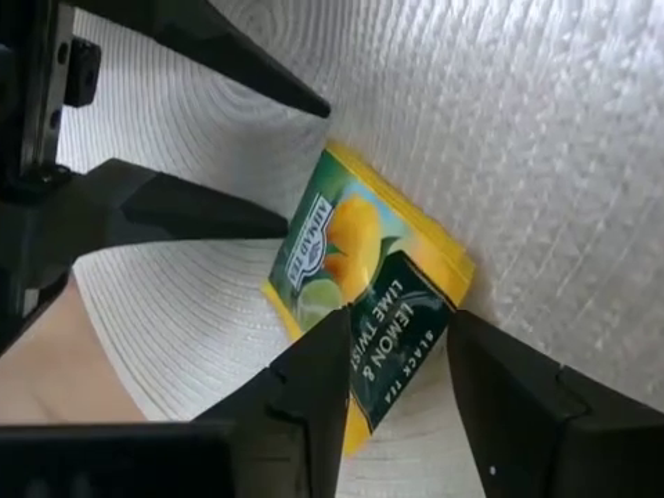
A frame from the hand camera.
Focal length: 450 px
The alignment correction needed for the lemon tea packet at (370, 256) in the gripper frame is 0.9 centimeters left and 0.6 centimeters up.
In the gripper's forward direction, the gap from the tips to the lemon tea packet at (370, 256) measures 3.2 centimeters.
